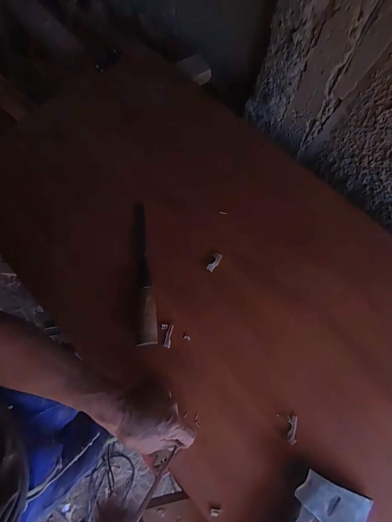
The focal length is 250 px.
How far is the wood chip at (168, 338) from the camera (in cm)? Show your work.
Endpoints: (171, 324), (166, 348)
Actual span ≈ 4.5 cm
Span in the image = √((171 - 166)² + (348 - 324)²) = 25 px
Distance from the camera = focal length × actual span / span in the image = 250 × 4.5 / 25 = 45.0 cm
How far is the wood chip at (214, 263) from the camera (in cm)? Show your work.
Endpoints: (219, 253), (209, 272)
Actual span ≈ 4.2 cm
Span in the image = √((219 - 209)² + (272 - 253)²) = 21 px
Distance from the camera = focal length × actual span / span in the image = 250 × 4.2 / 21 = 50.0 cm
